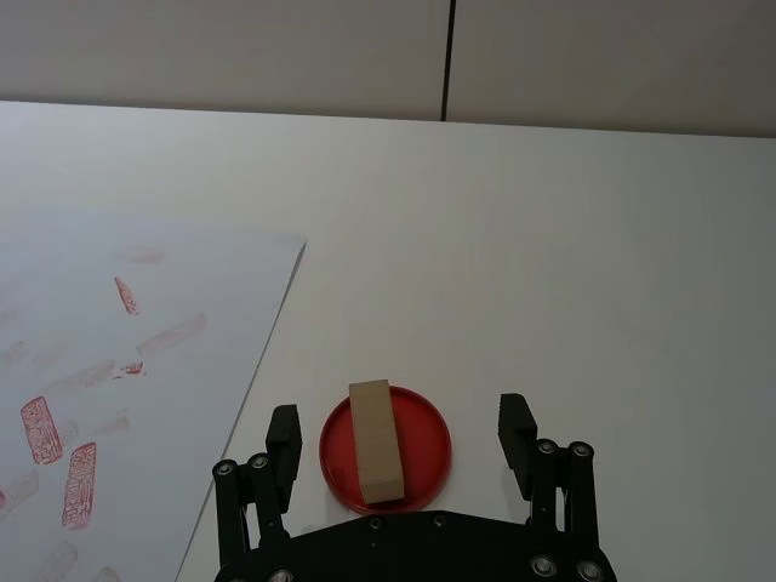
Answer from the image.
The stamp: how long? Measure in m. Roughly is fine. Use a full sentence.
In the real world, the longest dimension of the stamp is about 0.05 m.
